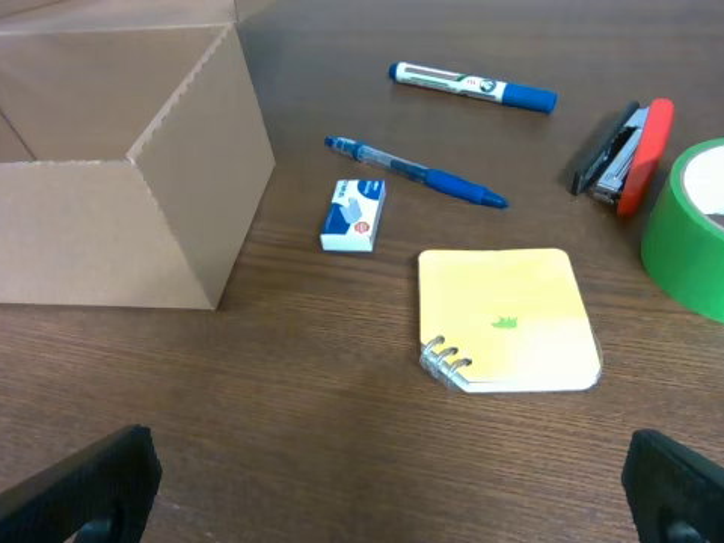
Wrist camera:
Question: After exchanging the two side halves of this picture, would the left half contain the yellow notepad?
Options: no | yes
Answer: yes

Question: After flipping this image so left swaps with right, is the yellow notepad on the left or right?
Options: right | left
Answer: left

